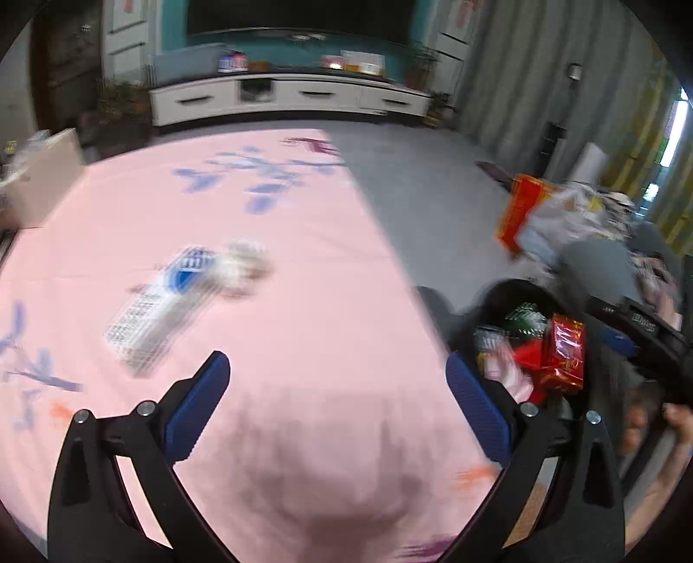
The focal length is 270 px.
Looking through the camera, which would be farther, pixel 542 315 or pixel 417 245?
pixel 417 245

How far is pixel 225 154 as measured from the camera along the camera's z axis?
0.381 metres

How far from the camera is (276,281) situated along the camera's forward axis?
0.775ft

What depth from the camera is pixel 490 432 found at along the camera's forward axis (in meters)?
0.061

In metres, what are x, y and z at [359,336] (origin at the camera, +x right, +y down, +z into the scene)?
(0.019, 0.047, 0.214)

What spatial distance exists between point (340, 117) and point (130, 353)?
6.581ft

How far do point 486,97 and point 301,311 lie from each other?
2.595m

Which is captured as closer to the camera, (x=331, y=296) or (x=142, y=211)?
(x=331, y=296)

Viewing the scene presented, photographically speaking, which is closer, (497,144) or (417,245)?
(417,245)

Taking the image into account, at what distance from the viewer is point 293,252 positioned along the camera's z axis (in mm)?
262

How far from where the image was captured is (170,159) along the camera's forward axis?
363 mm

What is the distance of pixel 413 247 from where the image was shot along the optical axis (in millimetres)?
927

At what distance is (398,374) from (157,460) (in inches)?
7.20

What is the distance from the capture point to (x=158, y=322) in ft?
0.621

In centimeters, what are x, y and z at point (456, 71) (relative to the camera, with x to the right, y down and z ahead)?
(110.0, -190.2, 170.3)

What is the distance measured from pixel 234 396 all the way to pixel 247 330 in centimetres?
5.6

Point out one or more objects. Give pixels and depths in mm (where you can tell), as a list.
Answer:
- crumpled wrapper (245, 263): 226 mm
- bin (511, 286): 276 mm
- red box (565, 354)
- pink tablecloth (325, 303): 229 mm

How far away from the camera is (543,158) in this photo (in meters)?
1.172
